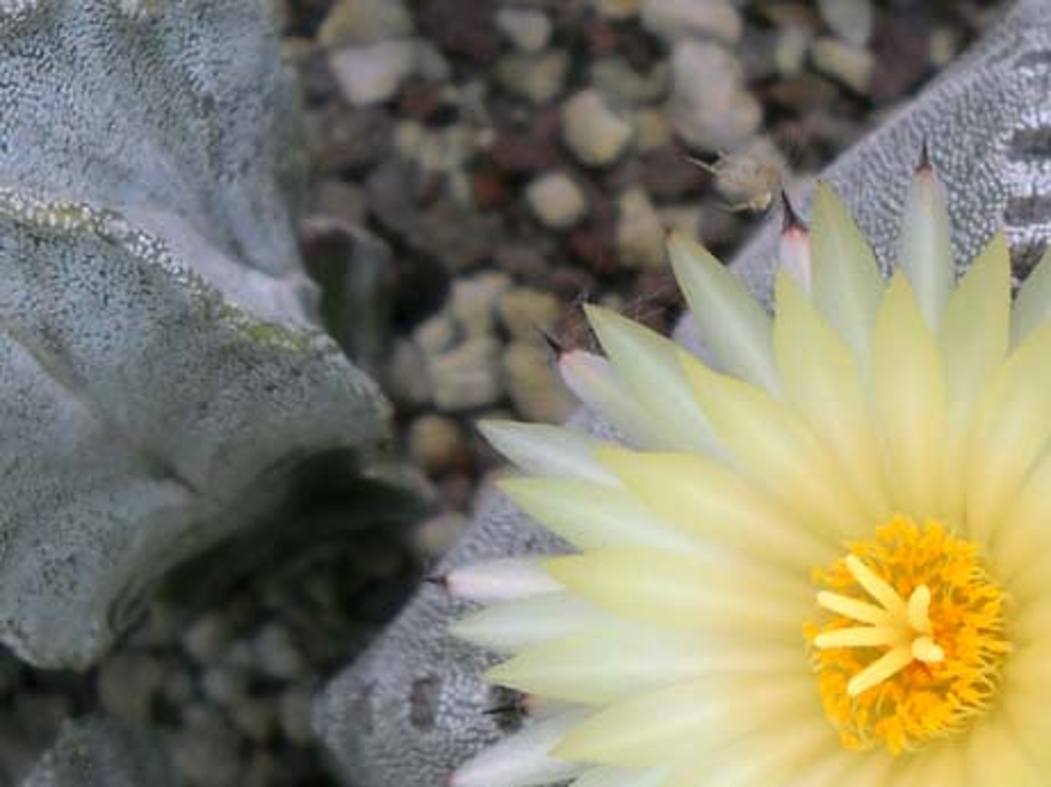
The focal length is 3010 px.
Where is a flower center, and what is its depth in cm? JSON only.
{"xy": [906, 637], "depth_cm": 17.6}
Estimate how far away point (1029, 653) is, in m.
0.177
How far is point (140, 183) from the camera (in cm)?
22.4
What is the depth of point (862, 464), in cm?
17.9
